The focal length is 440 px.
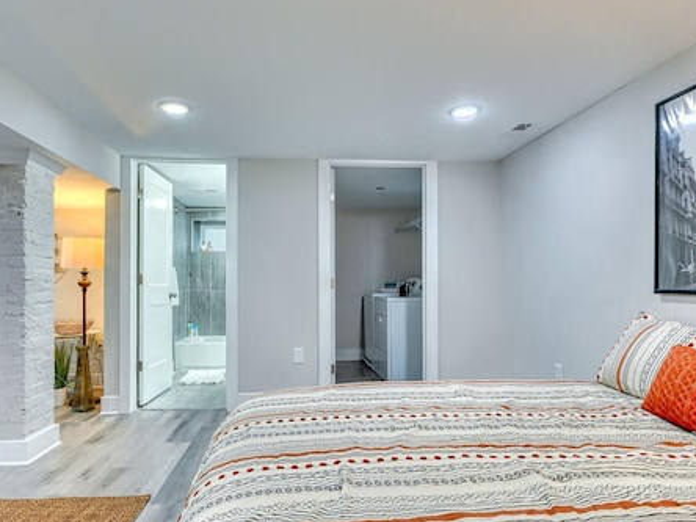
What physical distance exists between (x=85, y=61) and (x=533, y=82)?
235 cm

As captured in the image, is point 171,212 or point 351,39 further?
point 171,212

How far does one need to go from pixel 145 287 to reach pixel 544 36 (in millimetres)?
3472

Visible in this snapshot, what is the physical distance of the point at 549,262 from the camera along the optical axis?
10.9 ft

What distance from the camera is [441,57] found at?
87.7 inches

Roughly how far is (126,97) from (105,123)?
524mm

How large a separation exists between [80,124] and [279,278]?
1.89 metres

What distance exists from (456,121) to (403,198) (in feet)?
9.36

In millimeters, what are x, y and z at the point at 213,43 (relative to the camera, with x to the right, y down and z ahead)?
(-619, -992, 2004)

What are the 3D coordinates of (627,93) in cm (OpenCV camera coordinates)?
(154, -93, 262)

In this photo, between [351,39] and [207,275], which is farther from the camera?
[207,275]

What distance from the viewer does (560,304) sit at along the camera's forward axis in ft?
10.5

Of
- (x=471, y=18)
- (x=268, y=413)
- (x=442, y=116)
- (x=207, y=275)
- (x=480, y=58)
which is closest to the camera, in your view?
(x=268, y=413)

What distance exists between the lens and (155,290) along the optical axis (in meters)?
4.13

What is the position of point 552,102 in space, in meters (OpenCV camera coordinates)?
(1.24, -0.96, 2.85)

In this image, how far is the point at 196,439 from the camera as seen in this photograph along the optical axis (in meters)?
3.00

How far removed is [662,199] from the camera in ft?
7.67

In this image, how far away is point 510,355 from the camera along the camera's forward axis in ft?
12.8

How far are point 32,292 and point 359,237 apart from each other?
4.59 m

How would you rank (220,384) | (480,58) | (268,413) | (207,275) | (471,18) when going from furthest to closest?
1. (207,275)
2. (220,384)
3. (480,58)
4. (471,18)
5. (268,413)

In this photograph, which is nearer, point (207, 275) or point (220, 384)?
point (220, 384)

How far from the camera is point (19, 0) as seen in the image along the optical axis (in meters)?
1.64

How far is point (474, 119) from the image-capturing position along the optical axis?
3073 mm
